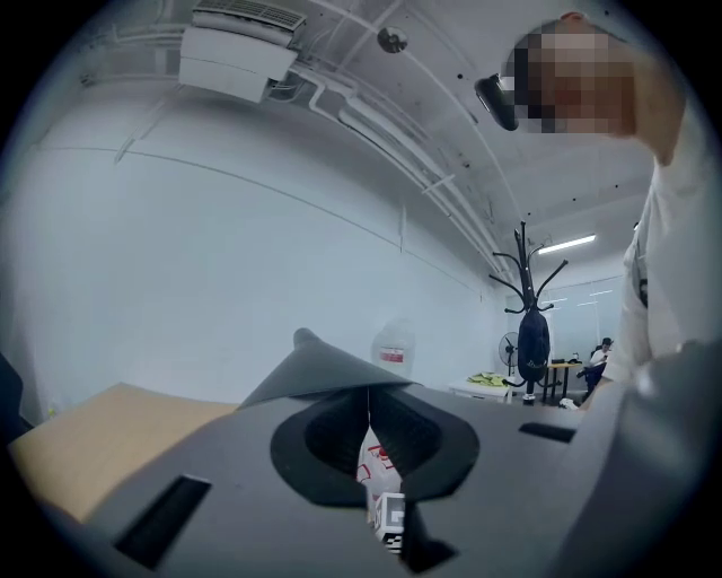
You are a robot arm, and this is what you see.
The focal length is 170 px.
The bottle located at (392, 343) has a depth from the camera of 1.22 m.
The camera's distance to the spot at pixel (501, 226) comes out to 3.14 m.
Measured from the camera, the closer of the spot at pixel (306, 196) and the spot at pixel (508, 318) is the spot at pixel (306, 196).
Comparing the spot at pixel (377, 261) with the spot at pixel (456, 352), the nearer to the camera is the spot at pixel (377, 261).
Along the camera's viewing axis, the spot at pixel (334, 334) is 1.16 m out.
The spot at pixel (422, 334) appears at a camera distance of 1.72 m.
